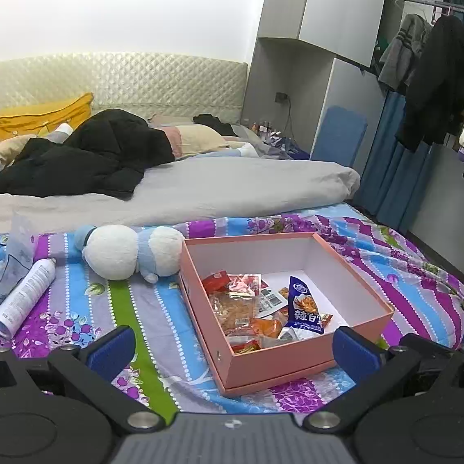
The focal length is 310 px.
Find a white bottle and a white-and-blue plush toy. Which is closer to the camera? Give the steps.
White bottle: at (13, 311), depth ≈ 46.8 cm
White-and-blue plush toy: at (117, 252), depth ≈ 61.9 cm
Depths: 46.8 < 61.9
Closer to the camera: white bottle
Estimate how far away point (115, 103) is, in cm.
170.5
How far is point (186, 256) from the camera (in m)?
0.611
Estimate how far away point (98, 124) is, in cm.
95.3
